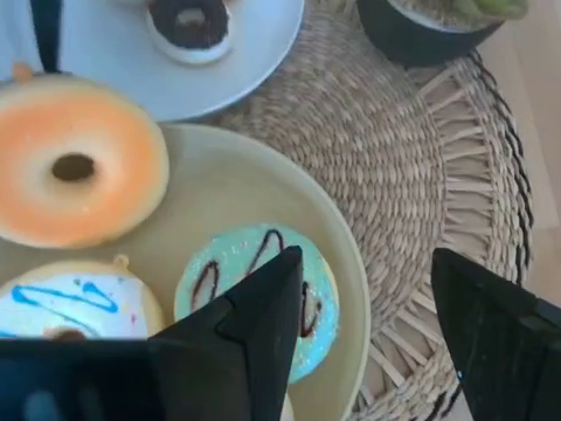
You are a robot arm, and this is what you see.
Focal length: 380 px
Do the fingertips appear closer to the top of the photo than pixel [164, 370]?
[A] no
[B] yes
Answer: B
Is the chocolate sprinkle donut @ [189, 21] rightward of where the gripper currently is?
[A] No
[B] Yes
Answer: A
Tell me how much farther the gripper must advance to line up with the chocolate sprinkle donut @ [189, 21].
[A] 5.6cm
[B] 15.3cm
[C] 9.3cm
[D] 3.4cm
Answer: B
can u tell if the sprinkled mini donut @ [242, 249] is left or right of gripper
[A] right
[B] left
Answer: B
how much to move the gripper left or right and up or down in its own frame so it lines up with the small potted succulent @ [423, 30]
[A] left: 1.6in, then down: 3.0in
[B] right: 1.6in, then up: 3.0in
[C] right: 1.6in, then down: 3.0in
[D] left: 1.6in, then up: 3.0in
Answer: B
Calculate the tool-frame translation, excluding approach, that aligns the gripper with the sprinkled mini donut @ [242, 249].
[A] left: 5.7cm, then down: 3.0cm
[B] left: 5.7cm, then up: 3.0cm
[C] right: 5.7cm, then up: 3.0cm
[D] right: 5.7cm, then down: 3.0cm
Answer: A
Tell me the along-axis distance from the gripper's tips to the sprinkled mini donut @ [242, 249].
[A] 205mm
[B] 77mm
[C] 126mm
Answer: B
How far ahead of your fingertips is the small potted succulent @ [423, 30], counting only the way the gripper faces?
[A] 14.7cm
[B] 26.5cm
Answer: A
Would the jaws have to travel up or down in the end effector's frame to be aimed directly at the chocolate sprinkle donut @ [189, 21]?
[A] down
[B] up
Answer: B
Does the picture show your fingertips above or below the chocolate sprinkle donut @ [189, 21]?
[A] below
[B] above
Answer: A
